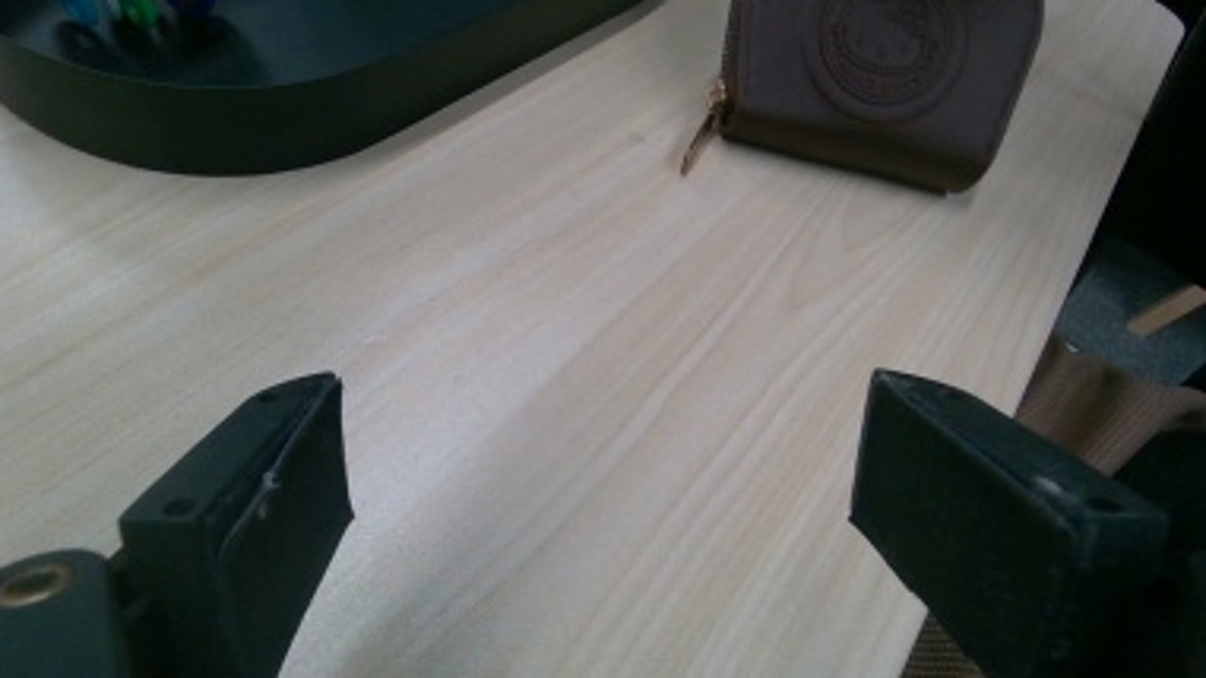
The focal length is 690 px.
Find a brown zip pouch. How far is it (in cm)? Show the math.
Location: (872, 74)
Edge pixels: (722, 67), (1018, 92)
Size in pixels = sqrt((1018 - 722)^2 + (92 - 67)^2) = 297 px
Actual size ≈ 10.6 cm
Distance = focal length * actual size / size in pixels = 690 * 10.6 / 297 = 24.6 cm
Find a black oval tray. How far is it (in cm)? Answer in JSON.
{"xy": [261, 90], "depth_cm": 17.8}
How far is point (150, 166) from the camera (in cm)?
19.1
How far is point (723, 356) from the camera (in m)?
0.20
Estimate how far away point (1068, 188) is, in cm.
28.7
